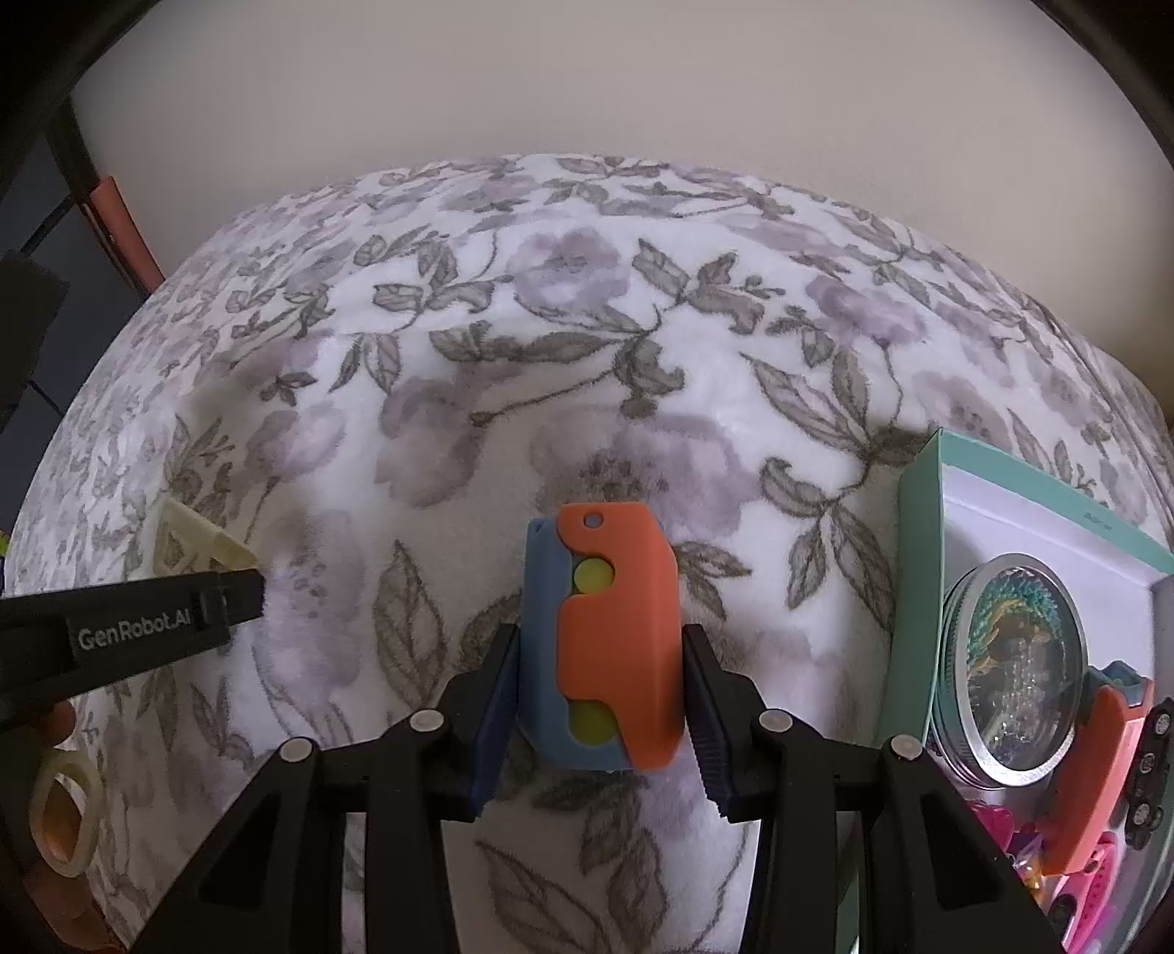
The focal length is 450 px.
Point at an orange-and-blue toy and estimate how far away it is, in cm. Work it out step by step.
Position in the image: (601, 604)
Opposite edges: (521, 638), (680, 635)
Apparent span = √((680 - 521)² + (638 - 635)²) = 159 px
Real span ≈ 3.9 cm
Distance = focal length × real span / apparent span = 450 × 3.9 / 159 = 11.0 cm
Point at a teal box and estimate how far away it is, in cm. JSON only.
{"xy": [972, 501], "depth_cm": 12.9}
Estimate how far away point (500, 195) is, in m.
0.265
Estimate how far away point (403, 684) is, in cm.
12.5
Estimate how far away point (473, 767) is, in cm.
7.1
